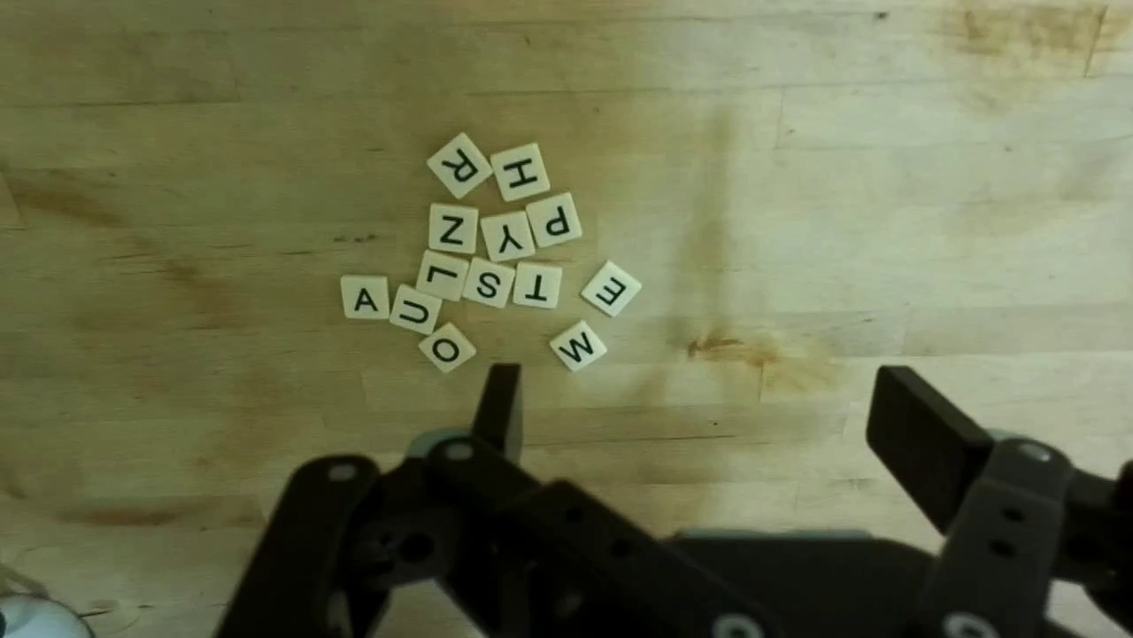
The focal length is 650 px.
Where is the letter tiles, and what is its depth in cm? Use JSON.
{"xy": [508, 236], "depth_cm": 25.8}
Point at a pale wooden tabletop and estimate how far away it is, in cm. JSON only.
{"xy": [886, 195], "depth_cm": 25.5}
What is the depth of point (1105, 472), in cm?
31.8
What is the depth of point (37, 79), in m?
0.23
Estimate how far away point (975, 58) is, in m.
0.23
